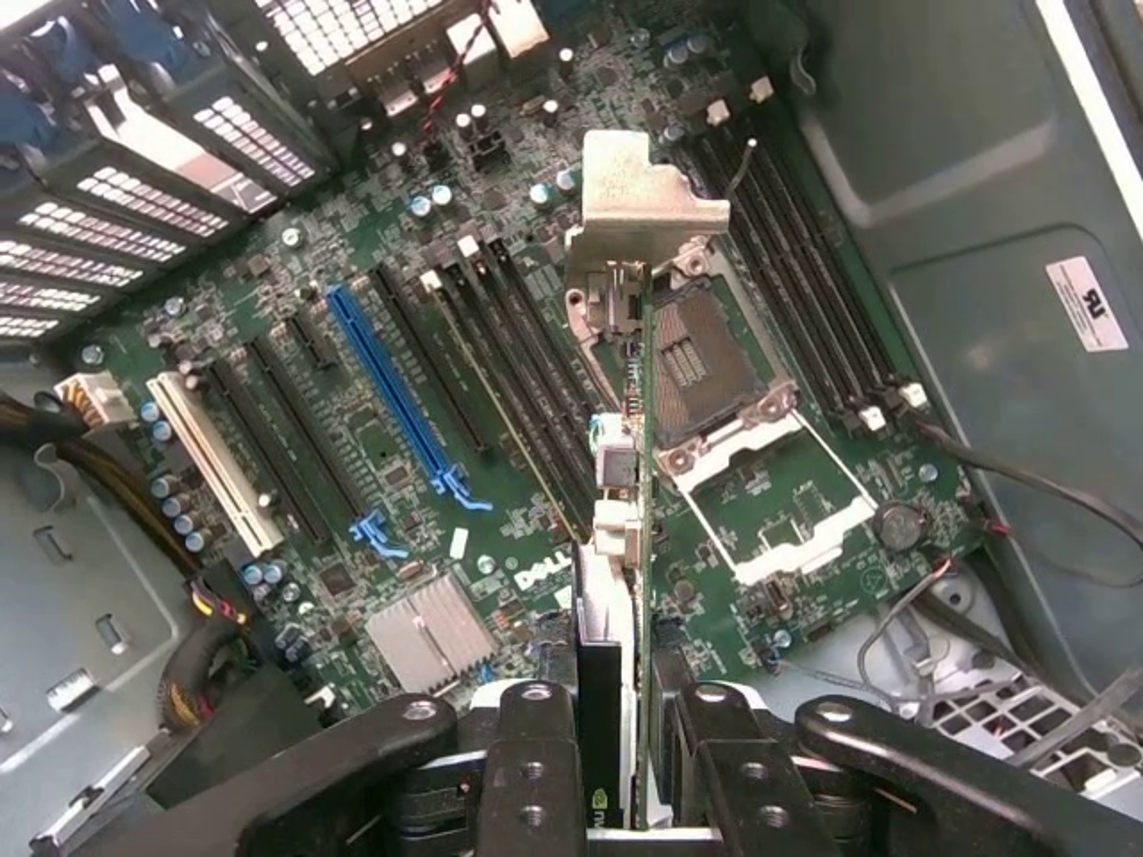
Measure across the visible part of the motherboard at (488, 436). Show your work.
Actual size ≈ 31.1 cm
Opposite edges: (225, 565), (859, 256)
Size in the image = √((859 - 225)² + (565 - 256)²) = 705 px
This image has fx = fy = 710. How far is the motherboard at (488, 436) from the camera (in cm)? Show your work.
Depth = focal length × actual size / size in the image = 710 × 31.1 / 705 = 31.3 cm
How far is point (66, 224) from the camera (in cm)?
22.0
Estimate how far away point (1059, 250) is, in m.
0.21
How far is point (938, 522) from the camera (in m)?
0.32
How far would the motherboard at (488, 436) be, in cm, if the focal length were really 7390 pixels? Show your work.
Depth = focal length × actual size / size in the image = 7390 × 31.1 / 705 = 326.0 cm
